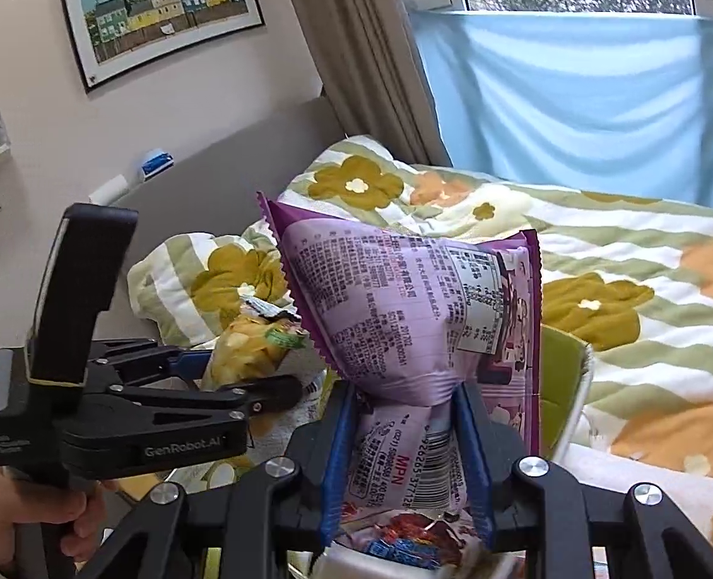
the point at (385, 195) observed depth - 45.4 inches.
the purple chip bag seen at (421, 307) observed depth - 4.3 inches.
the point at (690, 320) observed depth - 20.1 inches.
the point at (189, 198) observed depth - 43.3 inches.
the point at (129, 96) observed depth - 36.9 inches.
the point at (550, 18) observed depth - 35.4 inches.
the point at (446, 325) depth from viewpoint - 4.4 inches.
